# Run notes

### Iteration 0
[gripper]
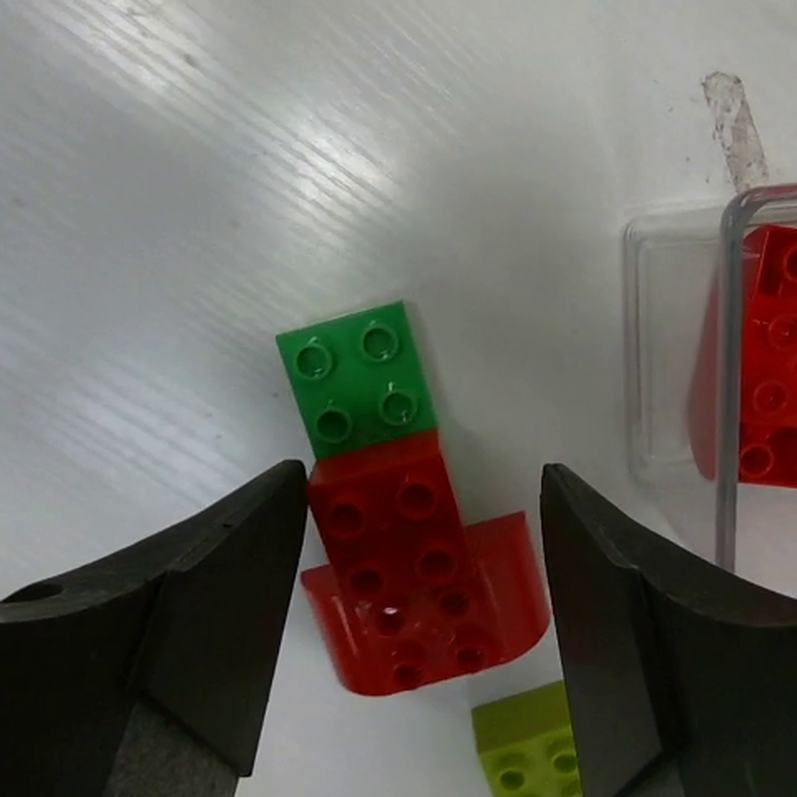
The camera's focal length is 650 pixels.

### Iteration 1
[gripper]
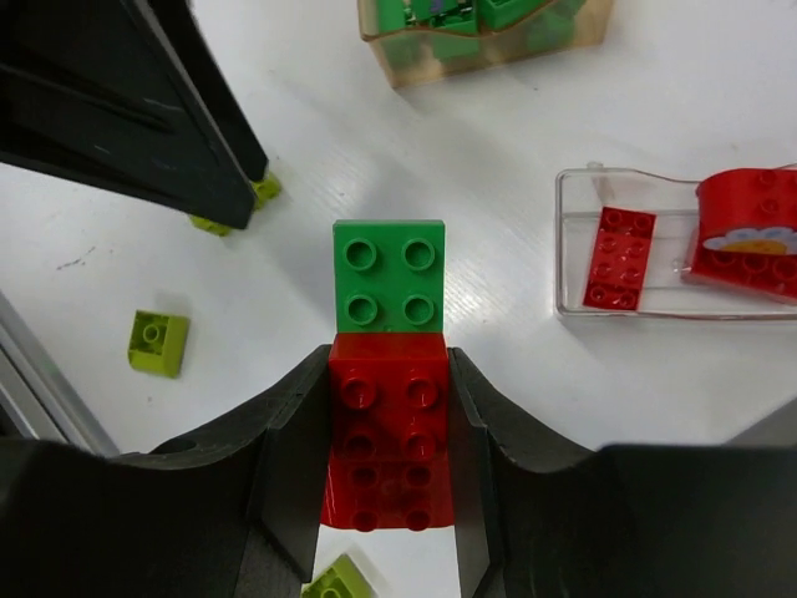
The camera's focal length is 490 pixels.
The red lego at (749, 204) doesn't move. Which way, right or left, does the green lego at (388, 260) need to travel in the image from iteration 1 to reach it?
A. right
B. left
A. right
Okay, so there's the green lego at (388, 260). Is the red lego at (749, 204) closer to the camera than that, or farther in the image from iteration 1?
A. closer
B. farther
B. farther
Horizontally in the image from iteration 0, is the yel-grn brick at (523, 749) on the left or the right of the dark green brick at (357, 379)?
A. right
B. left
A. right
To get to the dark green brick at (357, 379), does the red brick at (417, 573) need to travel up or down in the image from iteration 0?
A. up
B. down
A. up
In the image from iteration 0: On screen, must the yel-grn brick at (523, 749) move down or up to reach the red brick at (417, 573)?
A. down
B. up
B. up
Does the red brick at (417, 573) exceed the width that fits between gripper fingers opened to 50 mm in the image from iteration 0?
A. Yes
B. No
B. No
